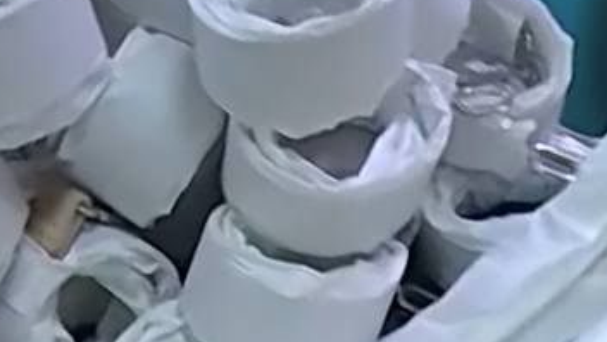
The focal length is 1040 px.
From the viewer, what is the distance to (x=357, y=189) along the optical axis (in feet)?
1.442

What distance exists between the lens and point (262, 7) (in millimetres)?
453

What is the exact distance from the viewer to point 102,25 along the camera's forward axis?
46.9cm

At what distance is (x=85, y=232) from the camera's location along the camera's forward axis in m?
0.478

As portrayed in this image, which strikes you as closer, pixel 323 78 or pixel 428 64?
pixel 323 78

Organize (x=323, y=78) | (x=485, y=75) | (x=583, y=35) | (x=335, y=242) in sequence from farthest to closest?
1. (x=583, y=35)
2. (x=485, y=75)
3. (x=335, y=242)
4. (x=323, y=78)

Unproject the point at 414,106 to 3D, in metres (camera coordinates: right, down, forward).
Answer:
(0.052, -0.030, 0.487)

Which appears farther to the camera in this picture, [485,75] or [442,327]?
[485,75]

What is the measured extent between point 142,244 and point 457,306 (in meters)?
0.150

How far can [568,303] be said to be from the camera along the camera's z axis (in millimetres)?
473

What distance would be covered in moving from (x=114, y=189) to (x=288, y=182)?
8.7cm

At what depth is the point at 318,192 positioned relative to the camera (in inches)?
17.12

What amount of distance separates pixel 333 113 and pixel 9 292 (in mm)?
163

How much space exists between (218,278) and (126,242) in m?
0.060

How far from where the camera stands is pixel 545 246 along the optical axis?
0.477 m

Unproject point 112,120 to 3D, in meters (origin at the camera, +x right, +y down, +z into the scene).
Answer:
(-0.084, -0.022, 0.459)

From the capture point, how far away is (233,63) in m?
0.436

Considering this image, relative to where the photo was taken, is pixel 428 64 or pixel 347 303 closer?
pixel 347 303

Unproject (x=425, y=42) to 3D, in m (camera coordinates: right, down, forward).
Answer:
(0.060, -0.064, 0.513)

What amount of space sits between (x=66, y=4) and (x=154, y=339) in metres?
0.153

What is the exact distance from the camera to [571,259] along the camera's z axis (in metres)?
0.470

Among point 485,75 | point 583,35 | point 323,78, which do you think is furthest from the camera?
point 583,35

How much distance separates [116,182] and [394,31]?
0.143 m
